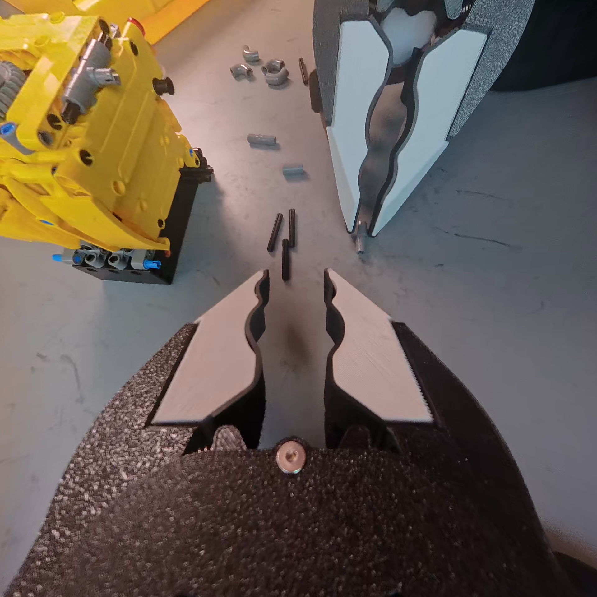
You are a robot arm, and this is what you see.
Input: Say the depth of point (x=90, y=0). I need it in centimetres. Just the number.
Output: 20.7
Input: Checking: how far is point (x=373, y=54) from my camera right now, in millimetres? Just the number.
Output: 120
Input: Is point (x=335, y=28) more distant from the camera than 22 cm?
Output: no
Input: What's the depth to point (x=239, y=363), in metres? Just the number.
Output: 0.078
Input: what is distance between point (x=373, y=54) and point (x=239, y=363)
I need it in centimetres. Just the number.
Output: 15.4
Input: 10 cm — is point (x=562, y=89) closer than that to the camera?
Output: no
